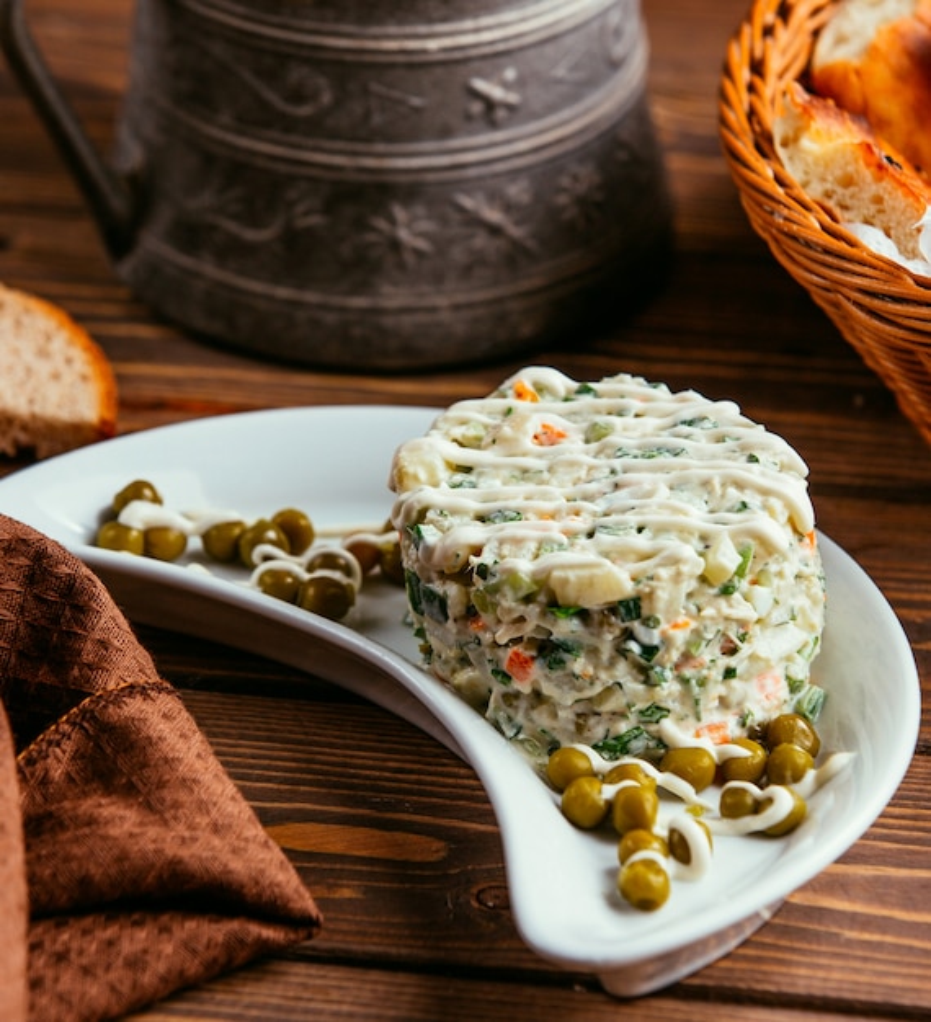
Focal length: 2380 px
Input: What is the depth value of the diced potato located at 588,585 in cm? No need to be exact. Number only.
Output: 42
Input: Find the depth of the salad mound. (Unit: cm) No need to be exact. Number only.
Output: 42
Input: The surface at 40,505 — depth in cm? No need to be exact. Number only.
Output: 51
Input: How far is the surface at 639,722 to the mayonnaise drizzle located at 598,475 in cm? No need to be exact. Number only.
Output: 5
Input: Say the depth of the mayonnaise drizzle located at 598,475. (Unit: cm) No need to be exact. Number only.
Output: 45
Input: Which of these is closer to the viewer: the surface at 639,722 or the surface at 895,57?
Output: surface at 639,722
Input: Quick one: depth of the surface at 487,420 in cm? No need to be exact. Number only.
Output: 47
